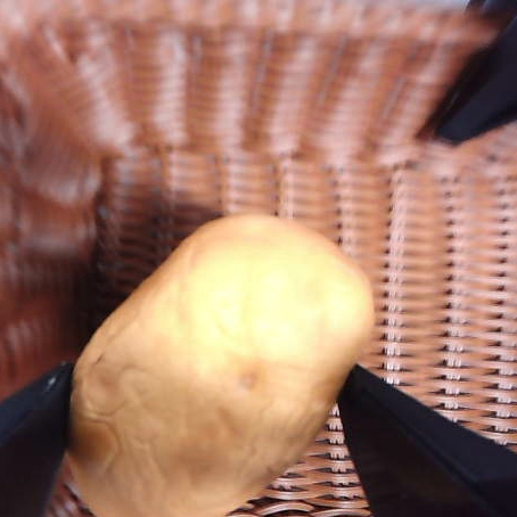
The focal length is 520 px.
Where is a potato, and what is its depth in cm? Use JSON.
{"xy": [208, 382], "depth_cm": 10.1}
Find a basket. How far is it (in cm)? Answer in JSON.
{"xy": [259, 97], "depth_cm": 19.3}
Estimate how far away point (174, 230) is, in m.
0.209
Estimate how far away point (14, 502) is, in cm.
9.8
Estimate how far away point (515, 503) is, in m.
0.069
